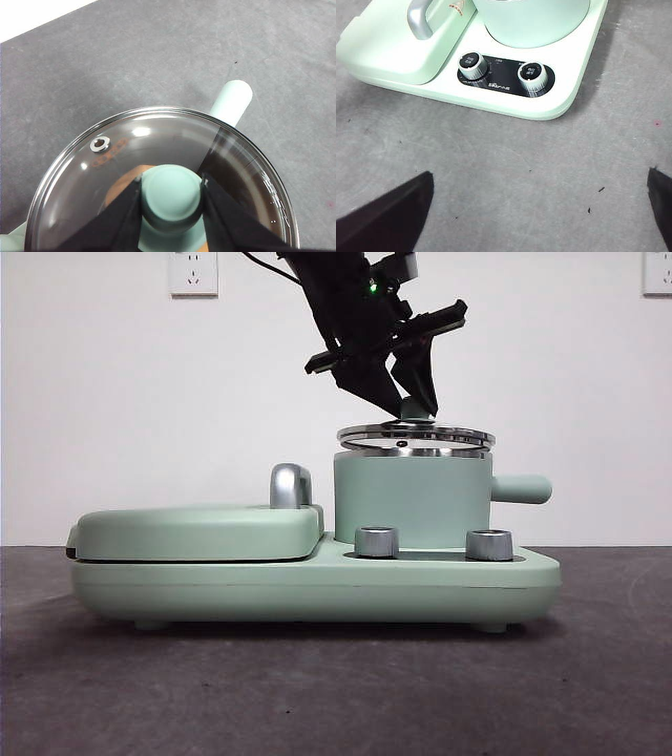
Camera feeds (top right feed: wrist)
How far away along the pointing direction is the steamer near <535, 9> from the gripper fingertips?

26.3 cm

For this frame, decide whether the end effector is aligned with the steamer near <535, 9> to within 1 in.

no

